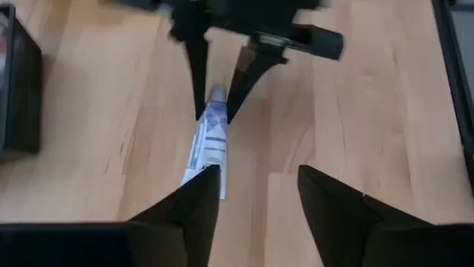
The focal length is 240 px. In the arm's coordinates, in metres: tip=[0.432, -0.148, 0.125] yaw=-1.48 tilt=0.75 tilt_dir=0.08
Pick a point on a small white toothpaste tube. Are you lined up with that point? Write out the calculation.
Small white toothpaste tube: at (208, 155)
Spot straight below the gripper: (250, 207)
Gap right in the picture ≈ -0.034 m
Gap up in the picture ≈ 0.034 m
Picture right, in the arm's axes = (cos(yaw), sin(yaw)) = (cos(-1.48), sin(-1.48)) = (0.091, -0.996)
Picture up, in the arm's axes = (-sin(yaw), cos(yaw)) = (0.996, 0.091)
Move = gap right × picture right + gap up × picture up = -0.034 × (0.091, -0.996) + 0.034 × (0.996, 0.091) = (0.031, 0.037) m
Goal = tip + move = (0.432, -0.148) + (0.031, 0.037) = (0.463, -0.111) m
Distance to move = √(0.031² + 0.037²) = 0.048 m
Lined up (within 0.02 m)? 0.048 ≥ 0.02, so no
